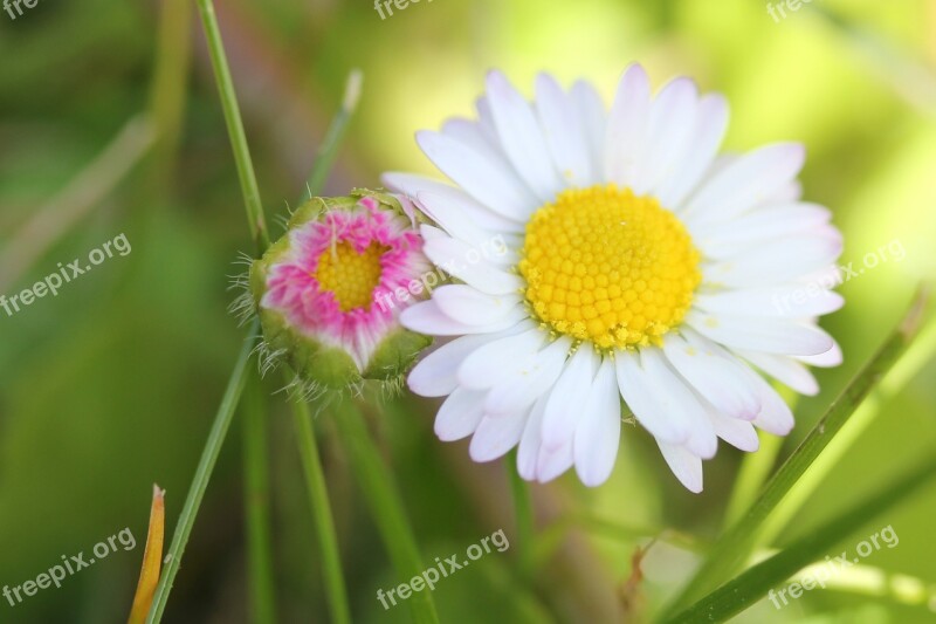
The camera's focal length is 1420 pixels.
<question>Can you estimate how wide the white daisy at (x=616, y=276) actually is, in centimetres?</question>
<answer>About 1.9 cm.</answer>
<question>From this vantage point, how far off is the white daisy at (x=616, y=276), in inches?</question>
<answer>Roughly 2.6 in.</answer>
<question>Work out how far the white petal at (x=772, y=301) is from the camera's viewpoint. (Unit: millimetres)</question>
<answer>About 69 mm from the camera.</answer>
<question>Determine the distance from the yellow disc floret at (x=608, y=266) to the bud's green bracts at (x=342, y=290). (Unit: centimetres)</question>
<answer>~1.3 cm</answer>
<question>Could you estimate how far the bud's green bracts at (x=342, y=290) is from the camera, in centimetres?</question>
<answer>It's 6.3 cm away.</answer>
